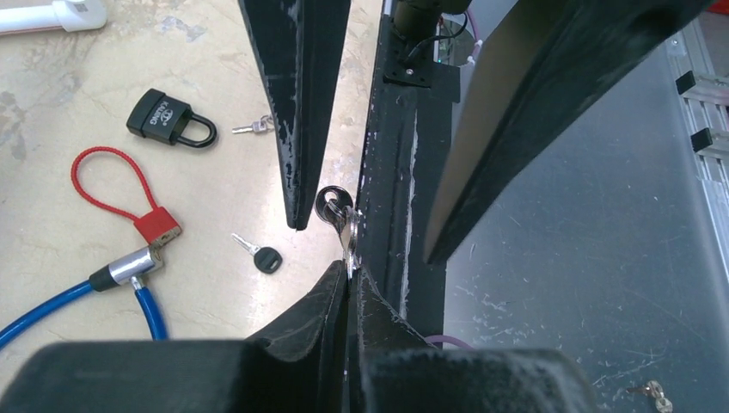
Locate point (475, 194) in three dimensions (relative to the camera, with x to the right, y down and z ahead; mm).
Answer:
(26, -4, 91)

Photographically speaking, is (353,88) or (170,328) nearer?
(170,328)

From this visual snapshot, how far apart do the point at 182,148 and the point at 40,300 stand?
0.662ft

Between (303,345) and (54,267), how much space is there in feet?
1.375

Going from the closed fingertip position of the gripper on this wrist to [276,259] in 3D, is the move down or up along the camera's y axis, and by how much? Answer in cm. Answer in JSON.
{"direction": "down", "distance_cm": 2.9}

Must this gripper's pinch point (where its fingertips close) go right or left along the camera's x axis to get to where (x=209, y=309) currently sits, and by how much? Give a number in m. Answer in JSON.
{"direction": "left", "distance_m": 0.156}

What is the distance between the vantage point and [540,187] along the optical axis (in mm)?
493

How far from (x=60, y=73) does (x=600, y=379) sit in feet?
2.370

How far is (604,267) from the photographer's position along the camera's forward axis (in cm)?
46.6

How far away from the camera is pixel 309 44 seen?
77 mm

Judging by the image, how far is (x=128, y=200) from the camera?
39.7 cm

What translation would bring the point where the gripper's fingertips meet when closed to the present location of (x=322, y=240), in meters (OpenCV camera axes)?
(-0.046, 0.011, 0.273)

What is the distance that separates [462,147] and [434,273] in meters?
0.341

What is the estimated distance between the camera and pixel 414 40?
0.529 meters

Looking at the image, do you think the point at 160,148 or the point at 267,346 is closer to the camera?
the point at 267,346

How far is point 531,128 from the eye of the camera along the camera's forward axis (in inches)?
3.07

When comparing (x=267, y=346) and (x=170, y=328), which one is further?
(x=170, y=328)

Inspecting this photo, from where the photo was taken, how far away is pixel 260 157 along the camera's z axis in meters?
0.444

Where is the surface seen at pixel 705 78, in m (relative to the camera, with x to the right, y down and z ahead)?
(0.549, -0.214, 0.599)

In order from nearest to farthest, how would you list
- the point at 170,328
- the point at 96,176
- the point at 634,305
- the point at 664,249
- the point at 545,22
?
the point at 545,22 < the point at 170,328 < the point at 96,176 < the point at 634,305 < the point at 664,249

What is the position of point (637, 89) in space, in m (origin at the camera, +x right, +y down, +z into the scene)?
(0.438, -0.198, 0.599)

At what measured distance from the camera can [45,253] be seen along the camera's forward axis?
14.35 inches

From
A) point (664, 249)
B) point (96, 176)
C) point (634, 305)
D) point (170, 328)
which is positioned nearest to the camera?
point (170, 328)

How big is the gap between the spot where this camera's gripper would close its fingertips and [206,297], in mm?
287

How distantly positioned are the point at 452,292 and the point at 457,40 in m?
0.380

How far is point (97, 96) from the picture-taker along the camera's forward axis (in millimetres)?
434

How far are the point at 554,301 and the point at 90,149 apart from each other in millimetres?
555
